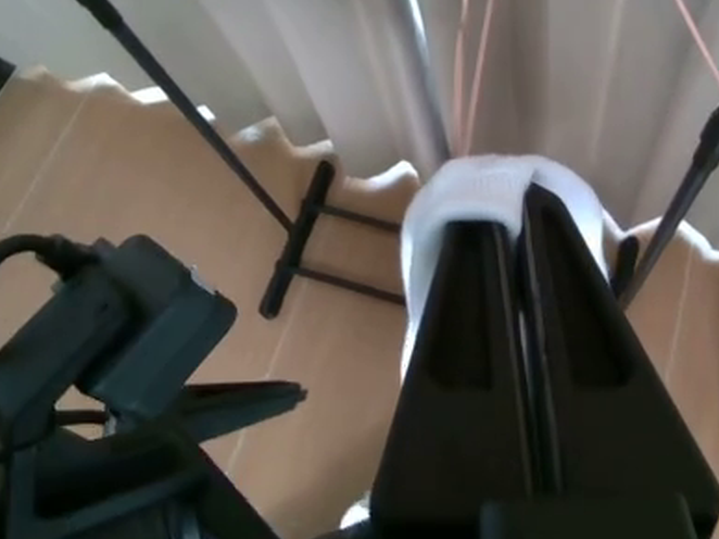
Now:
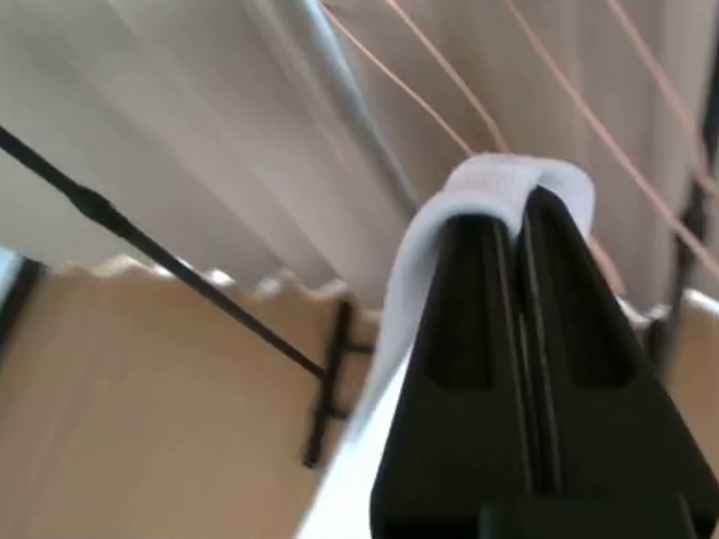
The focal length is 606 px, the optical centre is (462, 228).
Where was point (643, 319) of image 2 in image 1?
[623, 234]
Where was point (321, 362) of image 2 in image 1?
[295, 218]
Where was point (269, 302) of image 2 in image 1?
[247, 149]
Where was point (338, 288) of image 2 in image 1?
[324, 147]
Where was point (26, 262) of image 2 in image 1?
out of view
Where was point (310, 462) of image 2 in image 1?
[270, 313]
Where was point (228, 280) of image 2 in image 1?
[211, 117]
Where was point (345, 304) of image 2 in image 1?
[328, 166]
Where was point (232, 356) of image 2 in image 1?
[204, 198]
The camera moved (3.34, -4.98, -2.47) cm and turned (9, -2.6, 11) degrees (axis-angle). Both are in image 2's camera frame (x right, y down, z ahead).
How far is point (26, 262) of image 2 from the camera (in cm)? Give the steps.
Same point in image 1: out of view, so can't triangulate
Depth ≈ 179.2 cm
